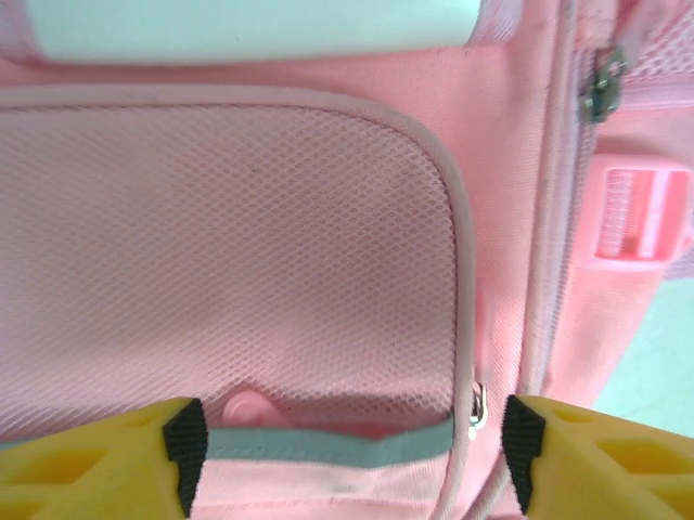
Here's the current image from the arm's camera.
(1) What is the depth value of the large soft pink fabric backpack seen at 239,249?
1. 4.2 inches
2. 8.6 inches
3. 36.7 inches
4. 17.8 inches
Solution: 1
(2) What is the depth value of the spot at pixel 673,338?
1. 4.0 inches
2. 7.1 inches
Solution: 2
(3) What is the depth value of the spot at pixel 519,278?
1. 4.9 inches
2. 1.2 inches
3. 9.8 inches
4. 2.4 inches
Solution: 1
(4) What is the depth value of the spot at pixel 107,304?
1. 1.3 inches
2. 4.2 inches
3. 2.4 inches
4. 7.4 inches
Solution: 2
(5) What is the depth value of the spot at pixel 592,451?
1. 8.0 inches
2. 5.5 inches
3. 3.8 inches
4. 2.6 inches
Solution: 4
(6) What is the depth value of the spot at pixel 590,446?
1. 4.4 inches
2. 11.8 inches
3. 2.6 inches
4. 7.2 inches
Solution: 3
